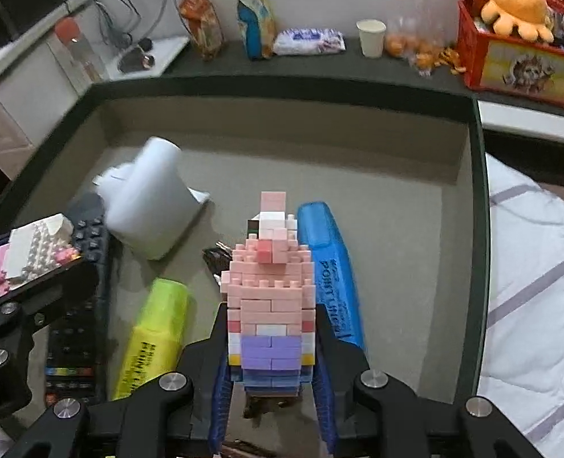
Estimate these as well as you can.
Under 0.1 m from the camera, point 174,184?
No.
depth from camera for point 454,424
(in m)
Roughly 0.064 m.
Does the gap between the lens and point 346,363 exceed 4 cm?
Yes.
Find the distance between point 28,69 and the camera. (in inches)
Roughly 28.6 in.
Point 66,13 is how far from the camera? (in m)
Roughly 0.798 m.
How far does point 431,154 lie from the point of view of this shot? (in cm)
Roughly 19.5 cm.
